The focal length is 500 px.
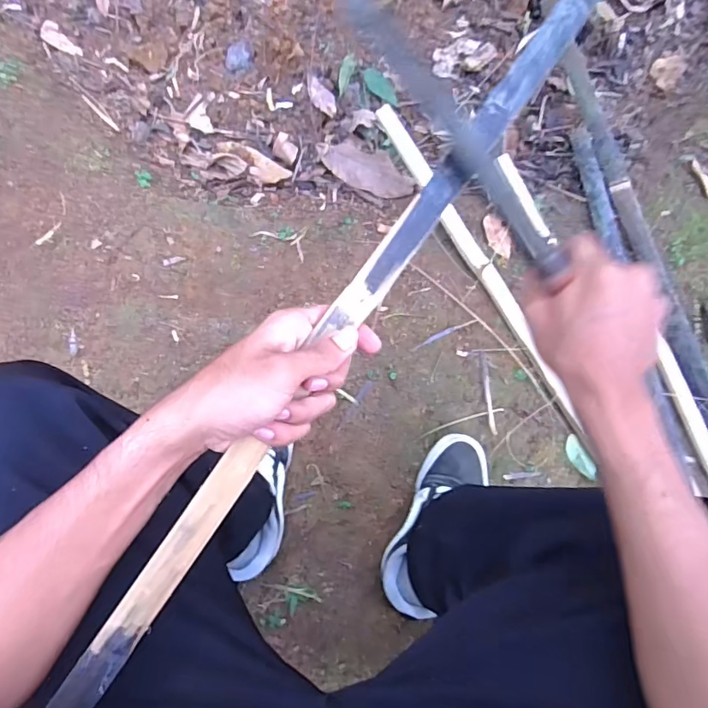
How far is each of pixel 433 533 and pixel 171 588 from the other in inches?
16.32

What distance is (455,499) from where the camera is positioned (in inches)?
26.50

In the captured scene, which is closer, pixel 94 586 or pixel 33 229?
pixel 94 586

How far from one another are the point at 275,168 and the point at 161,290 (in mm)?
316

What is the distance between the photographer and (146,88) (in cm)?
96.8

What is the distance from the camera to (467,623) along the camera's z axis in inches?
16.42

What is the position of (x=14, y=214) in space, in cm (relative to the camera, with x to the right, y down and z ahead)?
(-58.1, -23.4, 81.0)

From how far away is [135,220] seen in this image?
84.3 cm

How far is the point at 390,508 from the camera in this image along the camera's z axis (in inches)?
30.96

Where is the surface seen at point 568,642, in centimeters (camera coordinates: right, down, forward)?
(15.0, 20.7, 36.2)

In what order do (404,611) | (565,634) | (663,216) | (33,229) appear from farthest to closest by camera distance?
(663,216)
(33,229)
(404,611)
(565,634)

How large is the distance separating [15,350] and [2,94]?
0.468 m

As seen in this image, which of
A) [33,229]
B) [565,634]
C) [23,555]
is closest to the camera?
[23,555]

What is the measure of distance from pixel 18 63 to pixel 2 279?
1.429 feet

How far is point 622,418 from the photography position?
0.354 m

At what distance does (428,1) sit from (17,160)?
78.6 cm

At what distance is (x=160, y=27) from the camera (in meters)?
0.996

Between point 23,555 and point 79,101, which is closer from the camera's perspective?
point 23,555

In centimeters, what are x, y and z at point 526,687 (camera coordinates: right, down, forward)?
(12.1, 24.1, 36.0)

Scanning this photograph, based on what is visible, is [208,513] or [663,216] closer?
[208,513]

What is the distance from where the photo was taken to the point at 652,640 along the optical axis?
33.1 centimetres

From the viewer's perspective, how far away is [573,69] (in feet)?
3.106

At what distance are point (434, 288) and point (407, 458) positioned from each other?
289 mm
